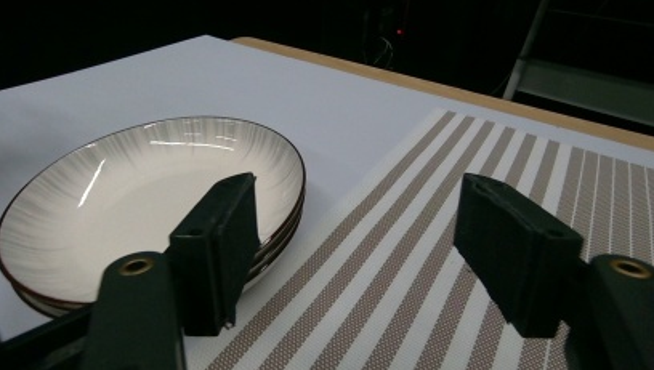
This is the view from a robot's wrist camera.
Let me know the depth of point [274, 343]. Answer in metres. About 0.194 m.
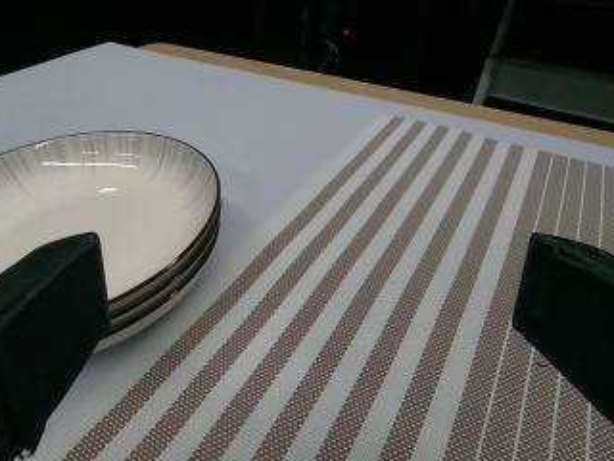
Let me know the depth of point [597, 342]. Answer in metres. About 0.072 m.
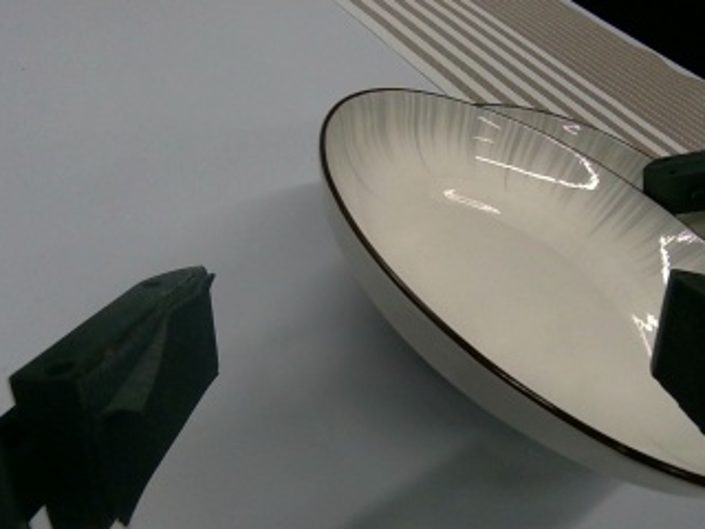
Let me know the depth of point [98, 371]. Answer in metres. About 0.063 m.
